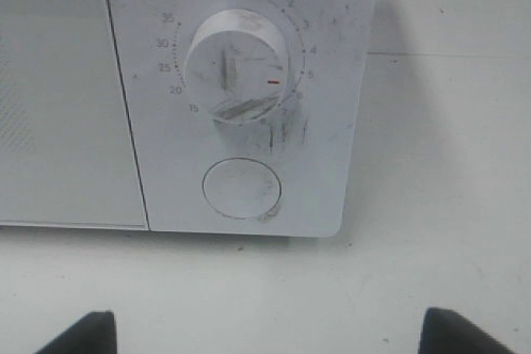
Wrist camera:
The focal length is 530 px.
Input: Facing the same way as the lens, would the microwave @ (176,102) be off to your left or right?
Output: Left.
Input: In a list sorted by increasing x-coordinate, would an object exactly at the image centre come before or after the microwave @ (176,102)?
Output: After.
